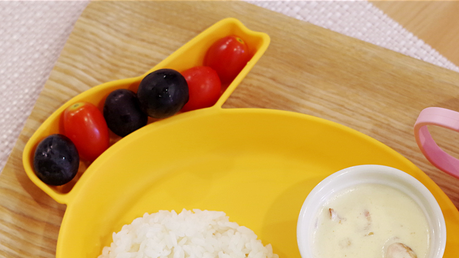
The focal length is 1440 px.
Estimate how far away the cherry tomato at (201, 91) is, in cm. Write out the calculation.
Edge pixels: (200, 65), (200, 108)
Physical size ≈ 2.4 cm
Size in pixels = 108 - 65 = 43 px
Depth = focal length × physical size / size in pixels = 1440 × 2.4 / 43 = 80.4 cm
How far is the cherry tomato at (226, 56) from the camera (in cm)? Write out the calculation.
Edge pixels: (244, 41), (215, 70)
Physical size ≈ 2.3 cm
Size in pixels = √((244 - 215)² + (70 - 41)²) = 41 px
Depth = focal length × physical size / size in pixels = 1440 × 2.3 / 41 = 80.8 cm
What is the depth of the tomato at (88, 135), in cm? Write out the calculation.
Edge pixels: (70, 105), (102, 153)
Physical size ≈ 3.1 cm
Size in pixels = √((102 - 70)² + (153 - 105)²) = 58 px
Depth = focal length × physical size / size in pixels = 1440 × 3.1 / 58 = 77.0 cm
